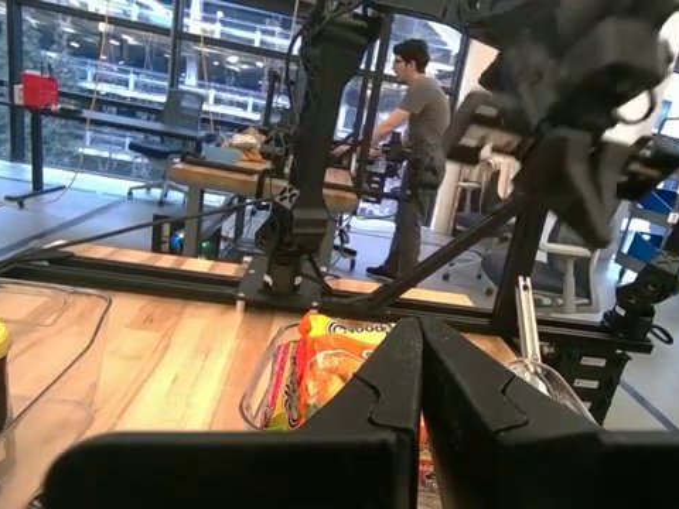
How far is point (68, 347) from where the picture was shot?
1.737 feet

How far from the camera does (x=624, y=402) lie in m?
2.233

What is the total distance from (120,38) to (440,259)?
4336 mm

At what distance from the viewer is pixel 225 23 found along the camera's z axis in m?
4.009

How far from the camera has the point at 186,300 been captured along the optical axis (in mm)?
691

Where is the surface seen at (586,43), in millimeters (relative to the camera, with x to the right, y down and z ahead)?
(179, -154, 316)

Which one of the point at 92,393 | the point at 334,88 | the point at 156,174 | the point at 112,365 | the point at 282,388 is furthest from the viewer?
the point at 156,174

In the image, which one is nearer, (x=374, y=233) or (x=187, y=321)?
(x=187, y=321)

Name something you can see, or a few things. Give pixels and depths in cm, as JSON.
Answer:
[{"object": "person", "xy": [419, 127], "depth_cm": 274.2}]

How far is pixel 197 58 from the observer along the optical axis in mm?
4075

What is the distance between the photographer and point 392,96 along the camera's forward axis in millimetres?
2810

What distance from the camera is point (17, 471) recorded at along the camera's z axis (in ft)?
1.174

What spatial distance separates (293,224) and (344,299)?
15.5cm

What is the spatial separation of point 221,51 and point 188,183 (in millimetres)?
2615

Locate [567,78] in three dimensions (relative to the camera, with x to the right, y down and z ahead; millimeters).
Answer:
(164, -127, 315)

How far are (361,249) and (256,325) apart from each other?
298.4cm

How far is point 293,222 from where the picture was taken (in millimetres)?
647

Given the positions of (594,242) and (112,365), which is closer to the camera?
(594,242)
